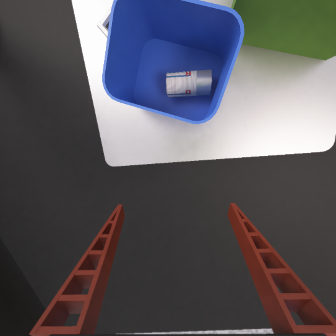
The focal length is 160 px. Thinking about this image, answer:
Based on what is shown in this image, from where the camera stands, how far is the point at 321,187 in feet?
0.712

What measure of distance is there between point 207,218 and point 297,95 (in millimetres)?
197

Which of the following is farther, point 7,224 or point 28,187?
point 7,224

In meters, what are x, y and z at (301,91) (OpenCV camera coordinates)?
(0.155, -0.088, 0.191)

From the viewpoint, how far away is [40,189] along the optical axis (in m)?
0.286

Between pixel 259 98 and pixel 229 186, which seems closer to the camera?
pixel 259 98

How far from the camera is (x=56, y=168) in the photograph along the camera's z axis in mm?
270

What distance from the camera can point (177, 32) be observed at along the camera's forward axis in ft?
0.555

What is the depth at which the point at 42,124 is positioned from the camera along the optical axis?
252 millimetres

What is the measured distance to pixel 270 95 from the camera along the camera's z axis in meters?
0.196

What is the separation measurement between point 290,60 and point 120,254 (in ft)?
1.237

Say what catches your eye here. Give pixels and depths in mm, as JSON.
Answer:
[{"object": "bin", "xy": [169, 46], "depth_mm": 196}, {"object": "battery", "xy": [188, 84], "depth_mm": 180}, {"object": "hex key", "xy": [105, 22], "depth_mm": 197}]

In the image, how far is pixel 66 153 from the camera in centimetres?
25.9

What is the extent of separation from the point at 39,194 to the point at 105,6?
0.303 meters

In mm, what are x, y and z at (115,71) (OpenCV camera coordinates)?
(-51, -93, 158)

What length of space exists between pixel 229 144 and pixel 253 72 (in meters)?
0.086

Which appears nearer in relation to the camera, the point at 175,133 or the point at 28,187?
the point at 175,133

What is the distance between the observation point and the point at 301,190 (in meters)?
0.221
